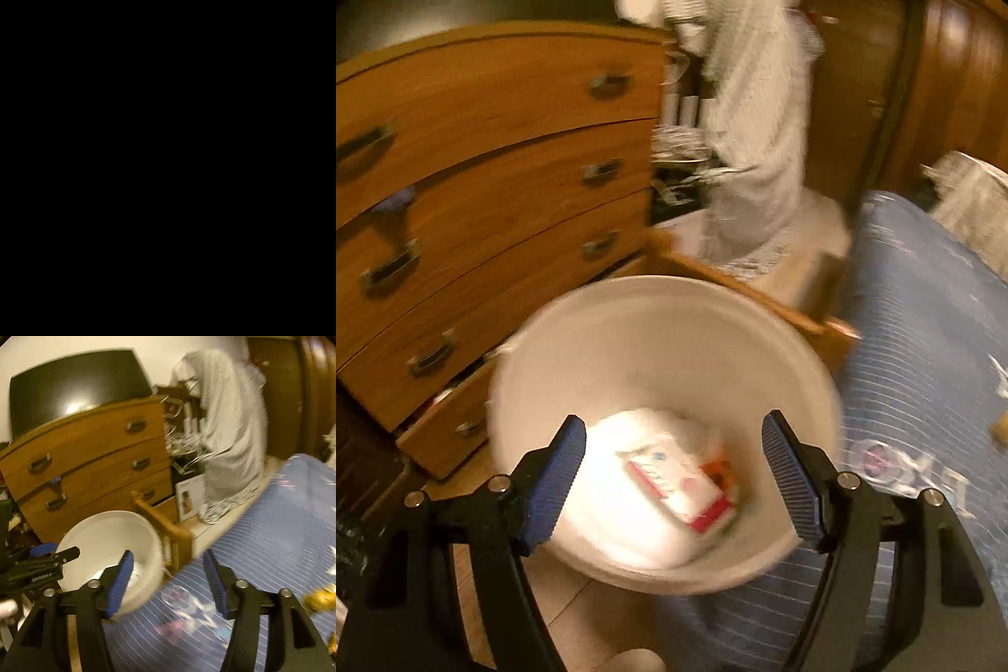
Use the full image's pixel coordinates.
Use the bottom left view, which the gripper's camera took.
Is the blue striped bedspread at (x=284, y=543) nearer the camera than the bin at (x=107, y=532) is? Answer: yes
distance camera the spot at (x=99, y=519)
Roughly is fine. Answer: 37 cm
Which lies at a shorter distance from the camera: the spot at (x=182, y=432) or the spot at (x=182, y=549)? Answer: the spot at (x=182, y=549)
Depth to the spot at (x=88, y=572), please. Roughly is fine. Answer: 36 cm
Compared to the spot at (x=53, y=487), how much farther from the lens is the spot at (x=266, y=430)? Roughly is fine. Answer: 126 cm
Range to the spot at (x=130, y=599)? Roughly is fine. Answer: 21 cm
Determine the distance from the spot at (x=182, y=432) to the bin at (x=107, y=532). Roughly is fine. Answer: 103 cm
